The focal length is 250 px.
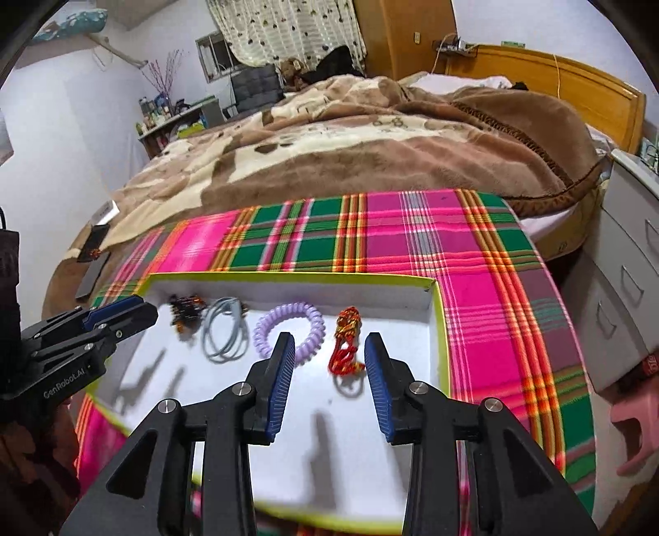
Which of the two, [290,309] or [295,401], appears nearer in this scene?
[295,401]

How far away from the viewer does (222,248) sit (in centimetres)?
28.7

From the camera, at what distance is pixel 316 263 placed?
0.238m

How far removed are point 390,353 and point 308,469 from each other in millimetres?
94

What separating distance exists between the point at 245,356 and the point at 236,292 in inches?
2.32

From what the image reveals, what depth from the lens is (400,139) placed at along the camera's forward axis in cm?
57.1

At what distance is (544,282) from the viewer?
0.169m

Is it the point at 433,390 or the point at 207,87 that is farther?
the point at 207,87

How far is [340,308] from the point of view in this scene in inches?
7.55

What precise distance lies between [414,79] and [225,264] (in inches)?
69.04

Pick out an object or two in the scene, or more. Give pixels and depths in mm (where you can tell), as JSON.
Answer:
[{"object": "pink-and-green plaid cloth", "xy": [412, 243], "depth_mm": 233}, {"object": "red-and-gold knotted cord charm", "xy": [348, 344]}, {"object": "lilac spiral plastic hair tie", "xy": [288, 330]}]

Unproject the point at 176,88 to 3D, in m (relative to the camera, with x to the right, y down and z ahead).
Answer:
(-1.512, -1.890, 1.665)

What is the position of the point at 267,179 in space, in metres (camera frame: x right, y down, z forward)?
(-0.136, -0.218, 0.533)

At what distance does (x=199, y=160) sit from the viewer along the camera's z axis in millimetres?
759

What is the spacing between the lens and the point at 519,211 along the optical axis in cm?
38.1

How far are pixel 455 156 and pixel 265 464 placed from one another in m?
0.599

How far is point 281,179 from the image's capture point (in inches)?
20.50

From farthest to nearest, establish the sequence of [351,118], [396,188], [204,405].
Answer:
[351,118], [396,188], [204,405]
